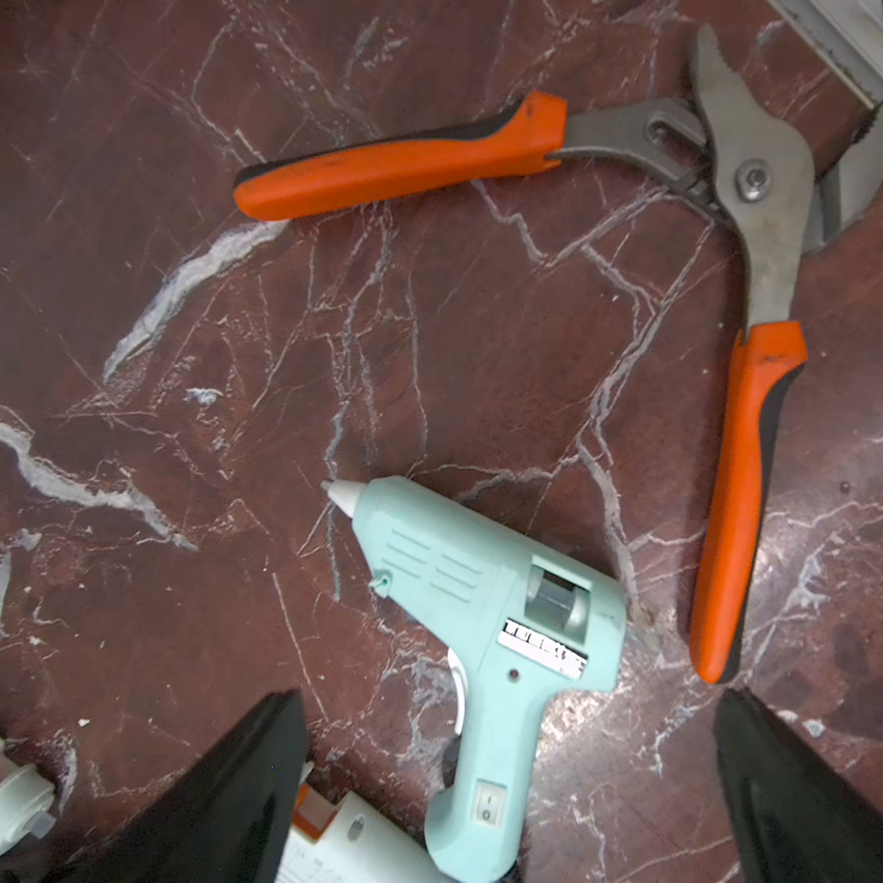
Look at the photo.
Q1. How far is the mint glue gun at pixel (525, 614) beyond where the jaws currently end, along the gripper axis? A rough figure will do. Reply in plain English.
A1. The forward distance from the fingertips along the gripper's axis to the mint glue gun at pixel (525, 614) is 6 cm.

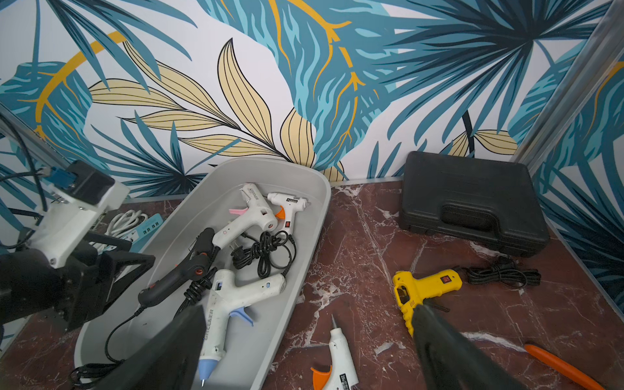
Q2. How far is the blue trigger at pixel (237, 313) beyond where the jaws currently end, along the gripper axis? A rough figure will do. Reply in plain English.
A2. The forward distance from the fingertips along the gripper's axis to the blue trigger at pixel (237, 313) is 20 cm.

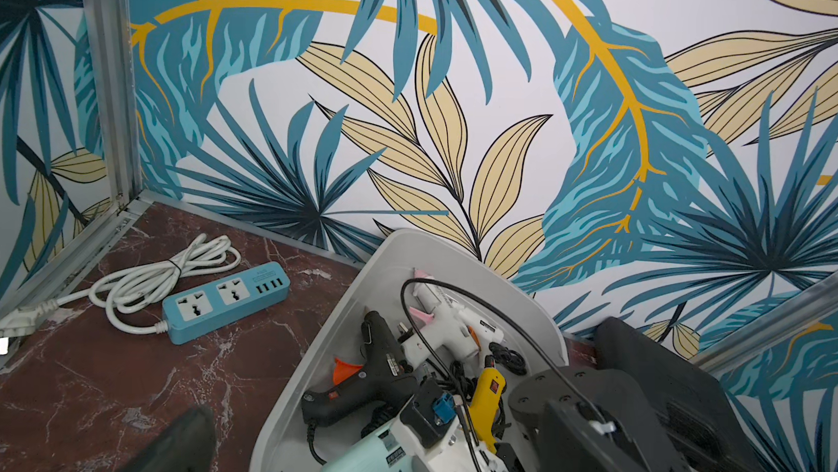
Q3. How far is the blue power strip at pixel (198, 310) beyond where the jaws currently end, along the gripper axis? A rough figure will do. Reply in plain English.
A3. The forward distance from the fingertips along the gripper's axis to the blue power strip at pixel (198, 310) is 28 cm.

